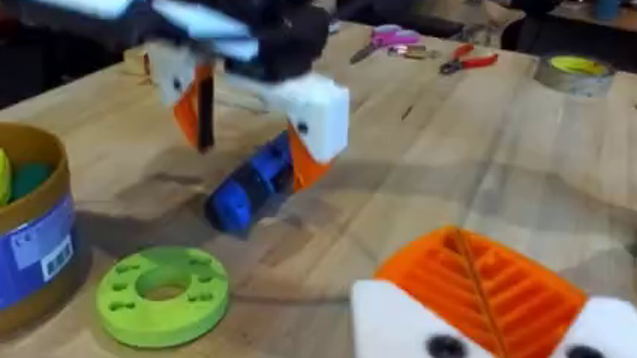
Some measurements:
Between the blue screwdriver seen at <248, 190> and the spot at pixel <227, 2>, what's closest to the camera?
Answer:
Pretty sure it's the spot at pixel <227, 2>.
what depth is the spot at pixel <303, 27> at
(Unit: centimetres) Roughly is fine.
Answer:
The depth is 40 centimetres.
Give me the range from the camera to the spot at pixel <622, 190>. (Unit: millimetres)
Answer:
Around 552 millimetres.
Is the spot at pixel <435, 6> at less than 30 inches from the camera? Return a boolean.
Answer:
false
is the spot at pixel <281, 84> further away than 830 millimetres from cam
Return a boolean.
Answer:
false
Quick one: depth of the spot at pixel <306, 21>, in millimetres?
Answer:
Roughly 406 millimetres.
